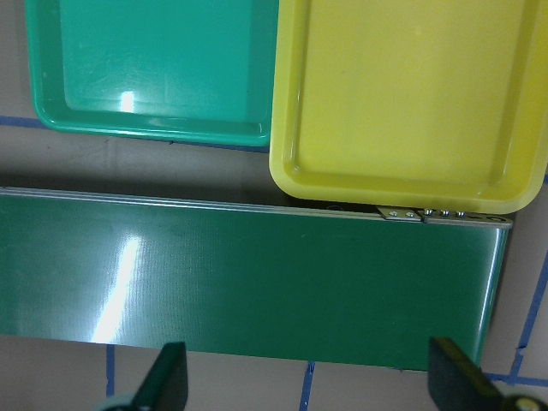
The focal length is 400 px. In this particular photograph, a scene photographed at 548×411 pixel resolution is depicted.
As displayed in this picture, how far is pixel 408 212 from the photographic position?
37.3 cm

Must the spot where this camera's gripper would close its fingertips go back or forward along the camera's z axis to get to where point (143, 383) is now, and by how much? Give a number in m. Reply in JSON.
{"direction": "back", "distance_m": 0.043}

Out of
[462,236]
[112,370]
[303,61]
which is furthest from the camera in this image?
[112,370]

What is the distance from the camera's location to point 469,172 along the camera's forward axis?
407mm

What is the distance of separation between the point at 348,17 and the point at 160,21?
0.599 feet

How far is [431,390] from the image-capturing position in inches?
5.64

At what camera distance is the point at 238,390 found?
487 mm

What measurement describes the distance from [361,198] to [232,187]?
13.7cm

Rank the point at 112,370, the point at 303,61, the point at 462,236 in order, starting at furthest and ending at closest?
the point at 112,370, the point at 303,61, the point at 462,236

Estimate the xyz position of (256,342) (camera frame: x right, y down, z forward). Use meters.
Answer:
(-0.022, 0.139, 0.392)

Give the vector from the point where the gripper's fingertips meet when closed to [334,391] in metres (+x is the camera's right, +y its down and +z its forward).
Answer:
(0.057, 0.170, 0.321)

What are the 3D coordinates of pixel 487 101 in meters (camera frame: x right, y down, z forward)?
(0.206, -0.100, 0.389)

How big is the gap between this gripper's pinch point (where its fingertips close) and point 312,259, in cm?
21.0

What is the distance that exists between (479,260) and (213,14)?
0.34m

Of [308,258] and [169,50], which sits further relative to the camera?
[169,50]

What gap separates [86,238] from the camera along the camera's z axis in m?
0.37

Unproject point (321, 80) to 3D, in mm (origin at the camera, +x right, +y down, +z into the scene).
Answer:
(42, -122, 392)

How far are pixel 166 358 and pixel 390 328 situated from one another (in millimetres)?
298

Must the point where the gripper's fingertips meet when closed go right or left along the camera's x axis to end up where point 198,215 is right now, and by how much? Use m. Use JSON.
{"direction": "left", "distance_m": 0.085}

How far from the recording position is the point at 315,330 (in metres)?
0.39

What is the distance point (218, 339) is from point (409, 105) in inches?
11.82

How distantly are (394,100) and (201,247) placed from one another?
0.776ft

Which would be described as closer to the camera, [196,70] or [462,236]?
[462,236]

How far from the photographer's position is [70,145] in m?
0.42

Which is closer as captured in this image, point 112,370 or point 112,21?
point 112,21

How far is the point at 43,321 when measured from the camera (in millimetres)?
396

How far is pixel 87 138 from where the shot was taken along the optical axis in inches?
16.55
